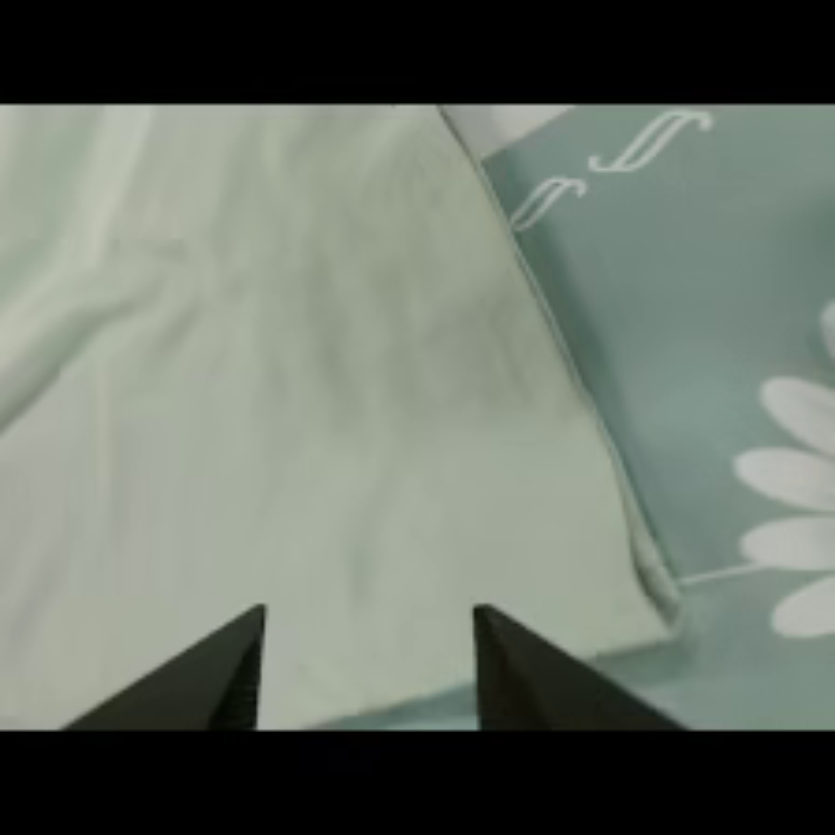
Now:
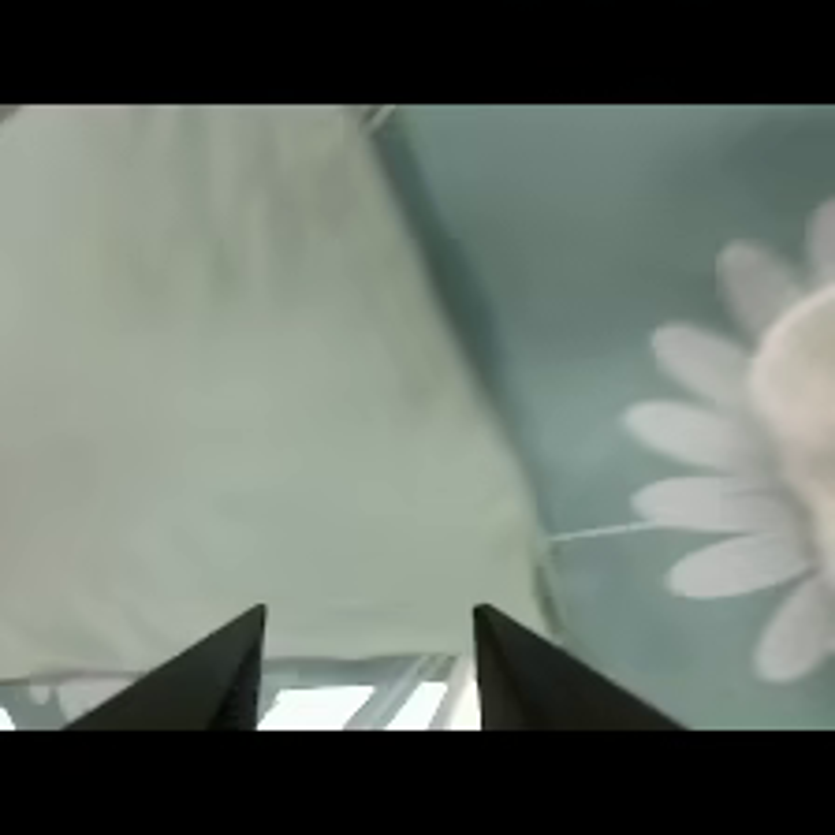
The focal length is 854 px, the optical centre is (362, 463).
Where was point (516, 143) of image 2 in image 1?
[637, 221]
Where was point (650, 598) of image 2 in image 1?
[771, 635]
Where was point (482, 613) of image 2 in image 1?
on the gripper
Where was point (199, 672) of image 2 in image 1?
on the gripper
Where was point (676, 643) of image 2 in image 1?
[800, 683]
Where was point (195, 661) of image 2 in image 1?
on the gripper
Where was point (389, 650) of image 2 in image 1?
hidden
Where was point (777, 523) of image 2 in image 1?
out of view
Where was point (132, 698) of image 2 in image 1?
on the gripper
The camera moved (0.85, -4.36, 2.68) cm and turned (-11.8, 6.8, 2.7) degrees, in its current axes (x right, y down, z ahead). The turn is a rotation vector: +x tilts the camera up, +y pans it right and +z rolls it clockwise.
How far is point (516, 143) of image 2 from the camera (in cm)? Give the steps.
Same point in image 1: (637, 221)
Lens distortion: small
Without the rotation = (637, 221) rotated by (11.8, -6.8, -2.7) degrees = (530, 16)
Parallax in y = 16 - 143 = -127 px
Pixels from centre = 16 - 463 = -447 px
Depth = (focal length * move down - pixels from centre * move ahead) / parallax = (854 * (-4.36) - (-447) * 2.68) / (-127) = (-3723.44 - (-1197.96)) / (-127) = -2525.48 / (-127) = 19.9 cm
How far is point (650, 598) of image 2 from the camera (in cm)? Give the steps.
Same point in image 1: (771, 635)
Lens distortion: small
Without the rotation = (771, 635) rotated by (11.8, -6.8, -2.7) degrees = (650, 437)
Parallax in y = 437 - 598 = -161 px
Pixels from centre = 437 - 463 = -26 px
Depth = (focal length * move down - pixels from centre * move ahead) / parallax = (854 * (-4.36) - (-26) * 2.68) / (-161) = (-3723.44 - (-69.68)) / (-161) = -3653.76 / (-161) = 22.7 cm
